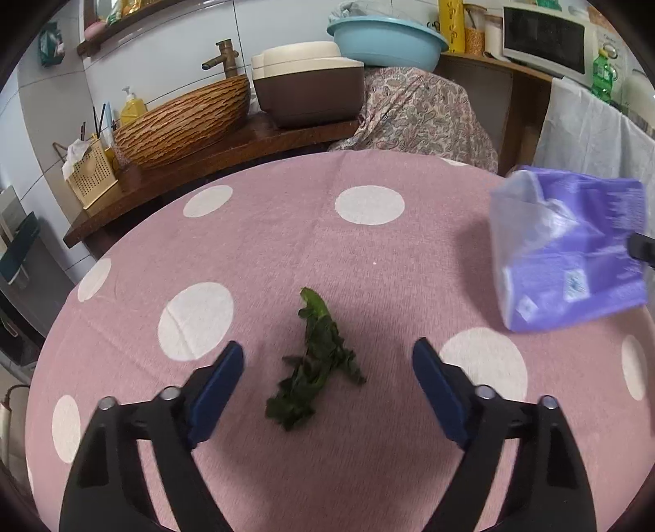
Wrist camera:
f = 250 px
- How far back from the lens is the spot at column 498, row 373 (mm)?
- 121 mm
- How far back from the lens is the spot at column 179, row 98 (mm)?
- 341 mm
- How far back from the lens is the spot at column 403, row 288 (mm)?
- 171 mm
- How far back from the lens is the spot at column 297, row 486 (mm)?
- 94 mm
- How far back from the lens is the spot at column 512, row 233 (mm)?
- 118 mm
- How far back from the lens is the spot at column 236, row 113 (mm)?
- 468 mm
